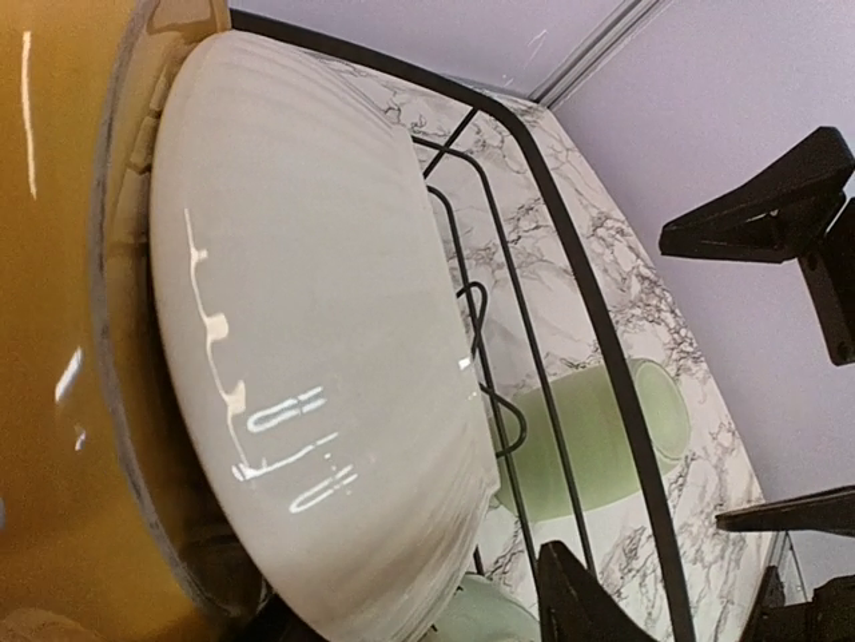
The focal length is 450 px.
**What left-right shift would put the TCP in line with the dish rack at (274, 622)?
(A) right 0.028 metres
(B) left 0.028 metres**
(B)

